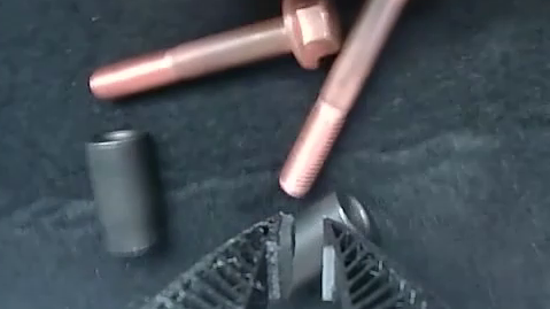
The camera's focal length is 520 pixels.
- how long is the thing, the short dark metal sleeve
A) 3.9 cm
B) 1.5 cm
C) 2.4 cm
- A) 3.9 cm
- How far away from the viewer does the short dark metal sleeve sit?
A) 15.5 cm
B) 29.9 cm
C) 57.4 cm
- A) 15.5 cm
